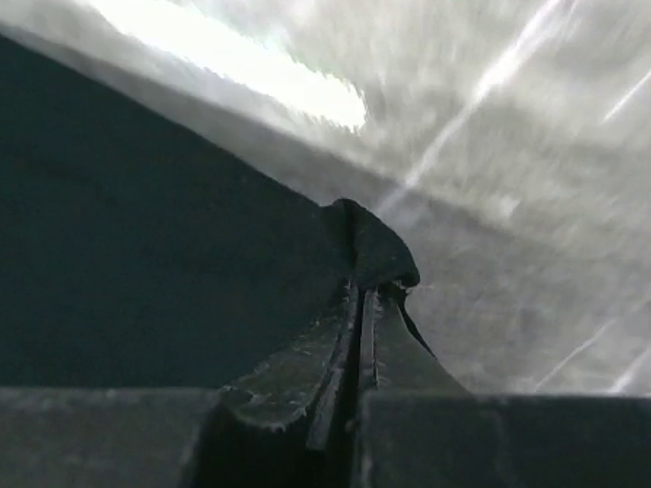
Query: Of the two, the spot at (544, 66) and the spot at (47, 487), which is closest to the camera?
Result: spot at (47, 487)
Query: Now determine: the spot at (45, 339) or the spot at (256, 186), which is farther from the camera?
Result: spot at (45, 339)
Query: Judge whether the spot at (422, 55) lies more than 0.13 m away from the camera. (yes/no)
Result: Yes
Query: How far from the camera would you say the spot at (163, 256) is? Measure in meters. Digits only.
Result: 0.258
